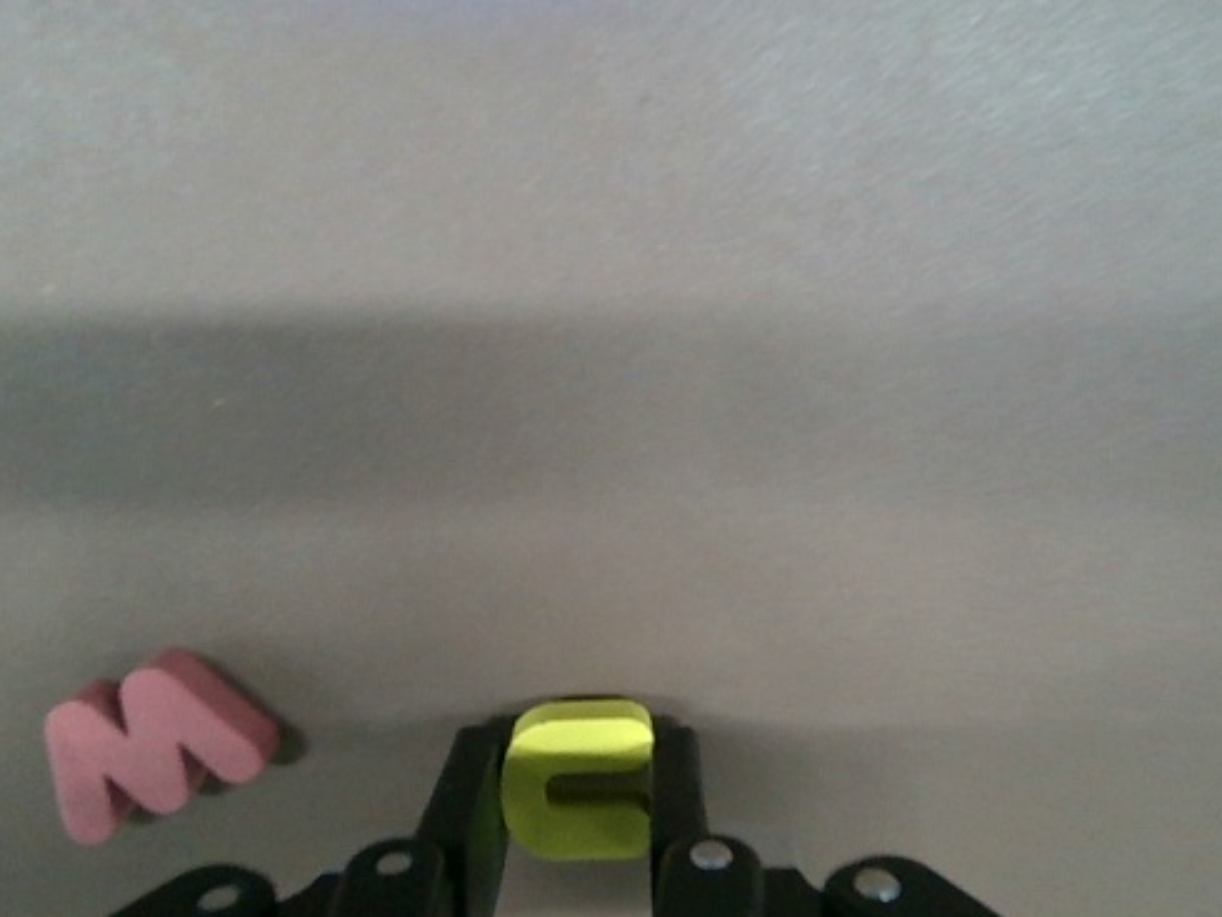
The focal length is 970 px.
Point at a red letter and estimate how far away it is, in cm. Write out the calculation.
Pixel: (156, 740)
Edges: (53, 781), (253, 697)
Span in pixels = sqrt((253 - 53)**2 + (781 - 697)**2) = 217 px
Actual span ~ 3.5 cm
Depth = focal length * actual span / span in pixels = 970 * 3.5 / 217 = 15.6 cm
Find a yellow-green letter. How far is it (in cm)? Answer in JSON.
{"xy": [581, 778], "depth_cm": 14.8}
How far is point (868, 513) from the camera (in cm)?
15.4
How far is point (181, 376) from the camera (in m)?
0.150
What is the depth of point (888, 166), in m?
0.144
